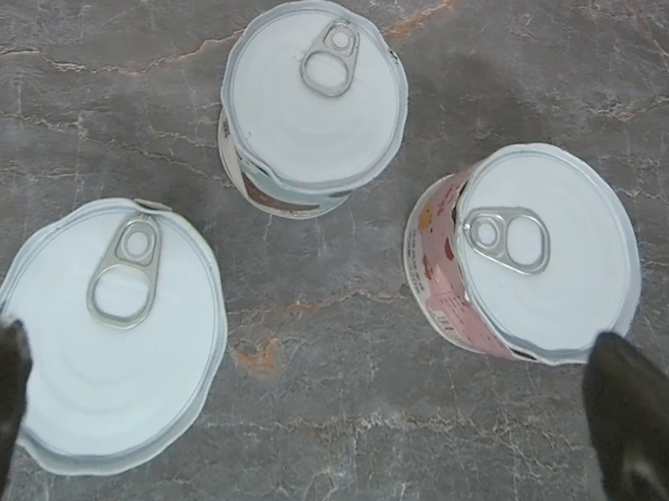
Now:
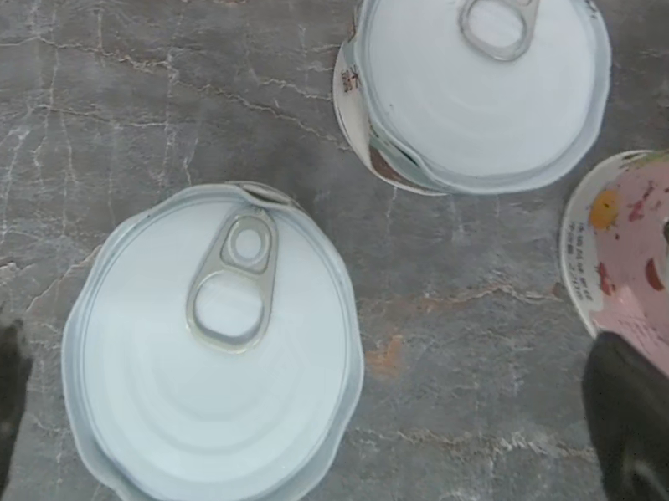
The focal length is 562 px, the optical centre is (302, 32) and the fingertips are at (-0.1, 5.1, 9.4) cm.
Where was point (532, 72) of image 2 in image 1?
[354, 103]
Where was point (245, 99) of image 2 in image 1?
[145, 150]
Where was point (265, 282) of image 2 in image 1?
[150, 272]
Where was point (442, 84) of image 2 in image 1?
[288, 116]
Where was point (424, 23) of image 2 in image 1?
[273, 72]
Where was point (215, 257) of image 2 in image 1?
[111, 255]
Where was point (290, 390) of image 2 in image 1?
[170, 357]
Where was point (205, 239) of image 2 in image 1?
[103, 241]
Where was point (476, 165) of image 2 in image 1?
[315, 173]
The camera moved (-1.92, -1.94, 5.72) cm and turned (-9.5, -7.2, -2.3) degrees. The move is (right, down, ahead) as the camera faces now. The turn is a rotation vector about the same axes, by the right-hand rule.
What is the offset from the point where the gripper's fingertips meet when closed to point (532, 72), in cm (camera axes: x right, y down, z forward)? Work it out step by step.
In image 1: (354, 103)
Lens distortion: small
With the camera's turn undone = (354, 103) rotated by (9.5, 7.2, 2.3) degrees = (425, 13)
Disparity in x = 425 - 532 = -107 px
Pixels from centre = 425 - 302 = 123 px
Depth = (focal length * move right - pixels from centre * move ahead) / disparity = (562 * (-1.92) - 123 * 5.72) / (-107) = (-1079.04 - 703.56) / (-107) = -1782.6 / (-107) = 16.7 cm
Right of the camera = (x - centre x) * depth / focal length = (532 - 302) * 16.7 / 562 = 6.8 cm
Down from the camera = (y - centre y) * depth / focal length = (72 - 32) * 16.7 / 562 = 1.2 cm
From the fingertips = (right, down, depth) - fingertips = (6.8, 1.2, 16.7) - (-0.1, 5.1, 9.4) = (6.9, -3.9, 7.3) cm
Between the fingers? no
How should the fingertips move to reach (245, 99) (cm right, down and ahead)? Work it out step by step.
In image 1: (145, 150)
Lens distortion: small, but non-square pixels can throw off triangulation
Depth ≈ 21.6 cm
Right of the camera ≈ -2.2 cm
Down from the camera ≈ 2.4 cm
From the fingertips = (right, down, depth) - fingertips = (-2.2, 2.4, 21.6) - (-0.1, 5.1, 9.4) = (-2.1, -2.7, 12.2) cm
Between the fingers? no
